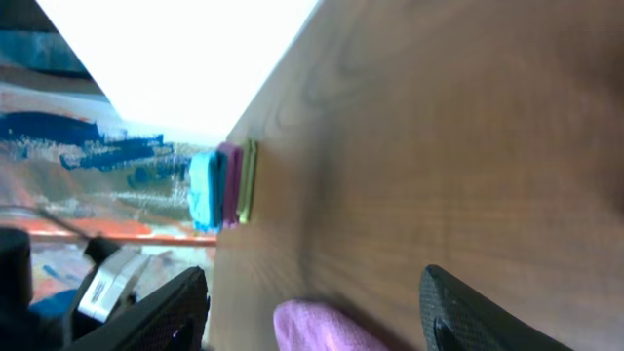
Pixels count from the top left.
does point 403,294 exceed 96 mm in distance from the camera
yep
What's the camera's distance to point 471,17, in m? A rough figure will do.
0.16
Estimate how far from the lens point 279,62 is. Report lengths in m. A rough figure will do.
0.50
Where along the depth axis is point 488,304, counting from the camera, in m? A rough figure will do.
0.07
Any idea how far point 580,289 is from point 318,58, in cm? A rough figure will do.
30
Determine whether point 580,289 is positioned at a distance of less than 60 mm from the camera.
nope
